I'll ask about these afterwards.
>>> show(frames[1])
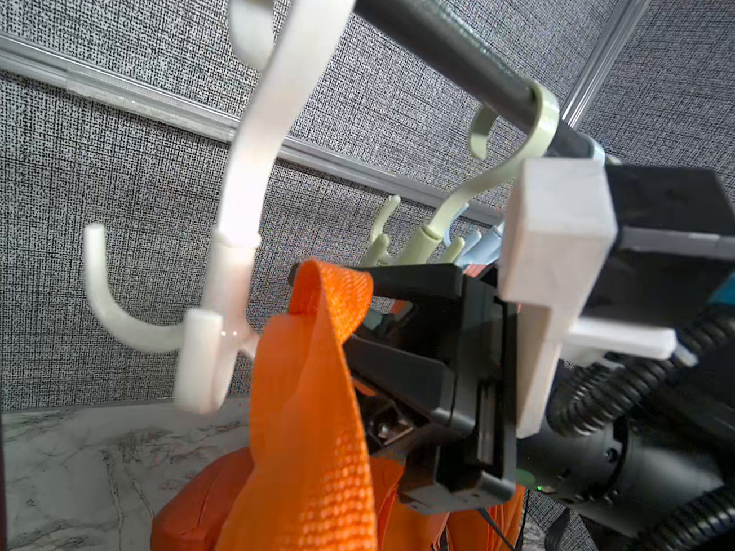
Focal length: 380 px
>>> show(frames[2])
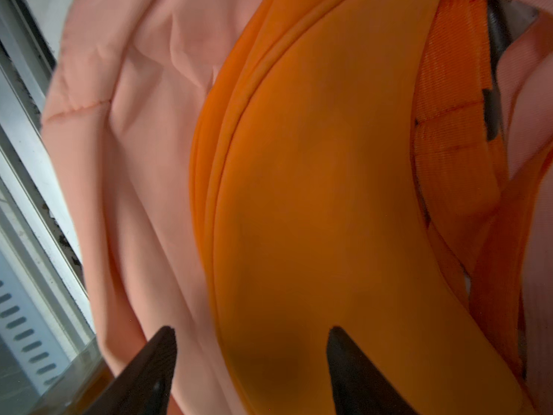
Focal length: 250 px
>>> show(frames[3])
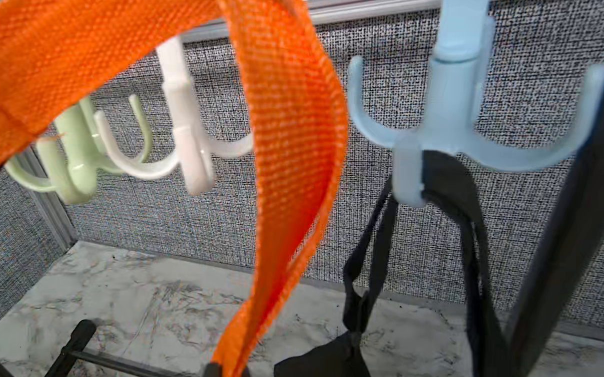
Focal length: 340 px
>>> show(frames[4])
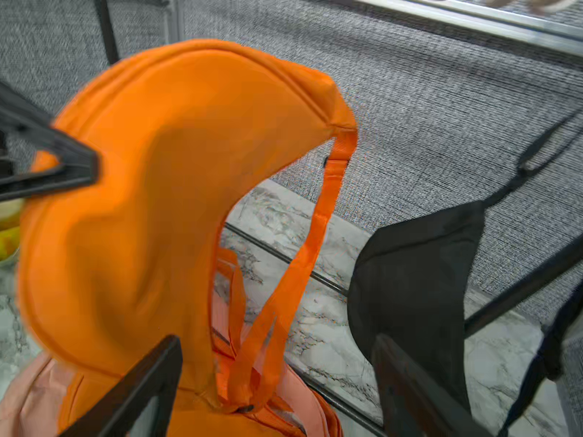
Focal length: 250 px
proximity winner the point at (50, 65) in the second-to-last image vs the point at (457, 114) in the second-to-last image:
point at (50, 65) in the second-to-last image
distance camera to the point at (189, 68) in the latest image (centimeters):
12
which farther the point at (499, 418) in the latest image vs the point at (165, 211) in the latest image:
point at (499, 418) in the latest image
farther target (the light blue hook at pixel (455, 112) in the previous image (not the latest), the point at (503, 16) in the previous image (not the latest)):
point at (503, 16) in the previous image (not the latest)
